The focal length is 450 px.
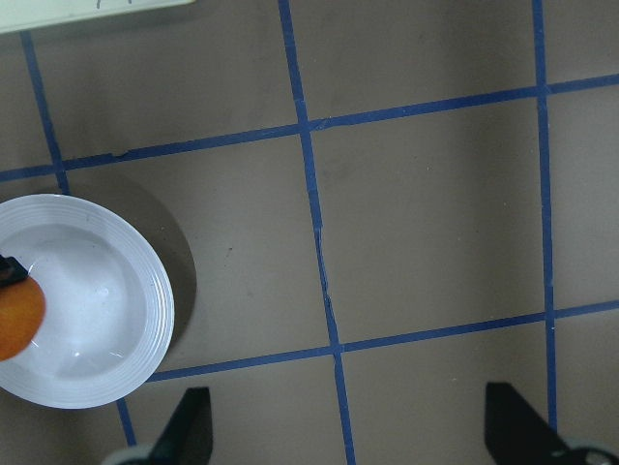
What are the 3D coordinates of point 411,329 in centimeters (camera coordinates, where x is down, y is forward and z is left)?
(10.7, 49.4, -11.0)

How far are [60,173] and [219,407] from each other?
30.0 centimetres

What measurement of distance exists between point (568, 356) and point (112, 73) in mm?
567

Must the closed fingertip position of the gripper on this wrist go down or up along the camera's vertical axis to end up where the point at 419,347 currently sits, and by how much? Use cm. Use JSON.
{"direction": "down", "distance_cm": 6.9}

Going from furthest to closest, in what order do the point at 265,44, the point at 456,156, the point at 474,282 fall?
the point at 474,282 → the point at 456,156 → the point at 265,44

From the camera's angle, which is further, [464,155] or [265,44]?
[464,155]

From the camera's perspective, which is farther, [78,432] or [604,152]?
[78,432]

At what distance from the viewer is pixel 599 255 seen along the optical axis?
1.582 feet

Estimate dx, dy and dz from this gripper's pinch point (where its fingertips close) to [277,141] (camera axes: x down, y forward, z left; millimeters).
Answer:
(-147, 286, 46)

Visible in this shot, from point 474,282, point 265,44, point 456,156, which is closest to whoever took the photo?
point 265,44

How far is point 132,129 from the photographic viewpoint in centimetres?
43.9

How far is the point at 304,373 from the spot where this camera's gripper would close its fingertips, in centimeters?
35.6

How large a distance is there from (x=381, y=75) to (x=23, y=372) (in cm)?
46.9

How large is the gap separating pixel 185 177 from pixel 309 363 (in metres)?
0.24

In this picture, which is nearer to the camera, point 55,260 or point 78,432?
point 55,260

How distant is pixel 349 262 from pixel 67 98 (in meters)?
0.32

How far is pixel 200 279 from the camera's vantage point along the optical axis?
1.554 ft

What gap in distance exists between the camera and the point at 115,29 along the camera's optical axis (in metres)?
0.42

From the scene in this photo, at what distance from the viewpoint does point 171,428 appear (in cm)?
12.0

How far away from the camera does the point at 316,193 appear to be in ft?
1.50

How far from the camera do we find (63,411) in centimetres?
50.2

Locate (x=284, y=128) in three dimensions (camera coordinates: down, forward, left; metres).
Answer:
(-0.103, 0.444, 0.026)

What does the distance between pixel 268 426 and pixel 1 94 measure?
441mm

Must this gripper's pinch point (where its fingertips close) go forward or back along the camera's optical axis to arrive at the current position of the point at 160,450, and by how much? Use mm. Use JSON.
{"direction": "back", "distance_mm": 48}

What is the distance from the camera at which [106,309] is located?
47.1cm

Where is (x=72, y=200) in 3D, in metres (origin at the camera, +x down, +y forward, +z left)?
(-0.030, 0.418, 0.223)

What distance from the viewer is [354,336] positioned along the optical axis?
494 mm
